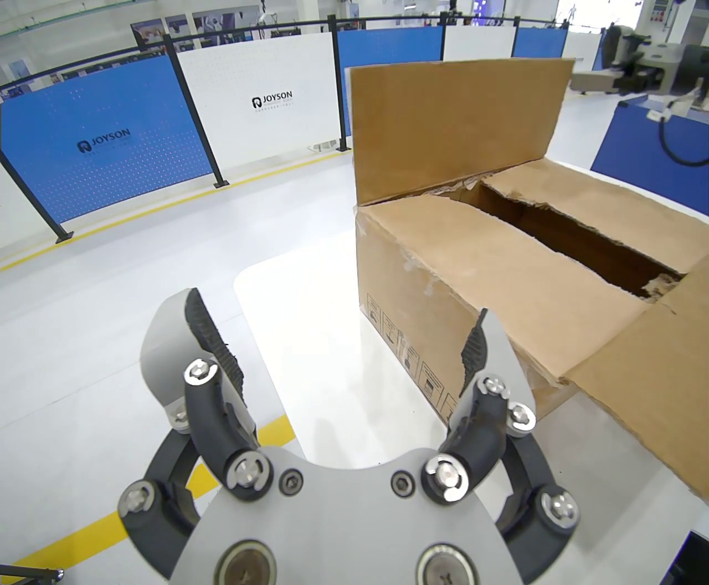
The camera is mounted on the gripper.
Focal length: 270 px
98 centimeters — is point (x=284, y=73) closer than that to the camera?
no

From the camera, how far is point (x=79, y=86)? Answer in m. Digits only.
1.678

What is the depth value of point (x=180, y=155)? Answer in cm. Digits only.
224.3

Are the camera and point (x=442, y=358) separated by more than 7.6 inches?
yes

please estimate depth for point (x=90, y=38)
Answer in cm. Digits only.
533.2

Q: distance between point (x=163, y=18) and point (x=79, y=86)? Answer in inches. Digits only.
279.6

